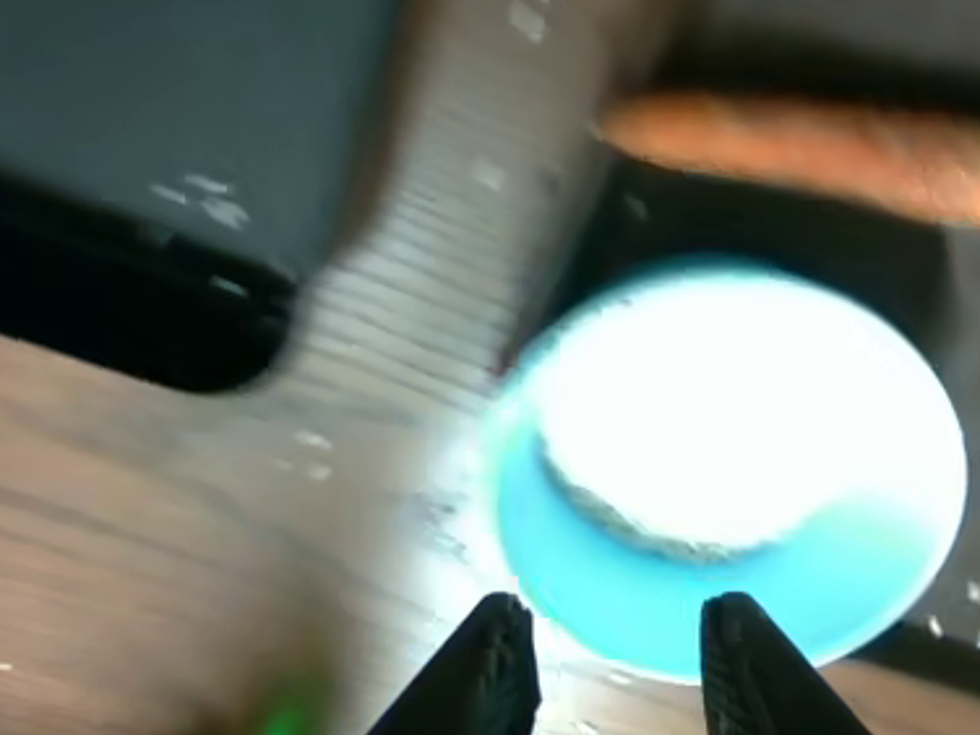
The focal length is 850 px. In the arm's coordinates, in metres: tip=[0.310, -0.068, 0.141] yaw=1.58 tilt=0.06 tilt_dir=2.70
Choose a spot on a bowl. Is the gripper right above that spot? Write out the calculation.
Bowl: at (720, 480)
Where the gripper would land: (593, 302)
Gap right in the image: about 0.039 m
Gap up in the image: about -0.072 m
Image right, in the arm's axes = (cos(yaw), sin(yaw)) = (cos(1.58), sin(1.58)) = (-0.009, 1.000)
Image up, in the arm's axes = (-sin(yaw), cos(yaw)) = (-1.000, -0.009)
Move = gap right * image right + gap up * image up = 0.039 * (-0.009, 1.000) + (-0.072) * (-1.000, -0.009) = (0.072, 0.040) m
Goal = tip + move = (0.310, -0.068) + (0.072, 0.040) = (0.382, -0.028) m
Length of the move = sqrt(0.072^2 + 0.040^2) = 0.082 m
Lined up (within 0.02 m)? 0.082 >= 0.02, so no
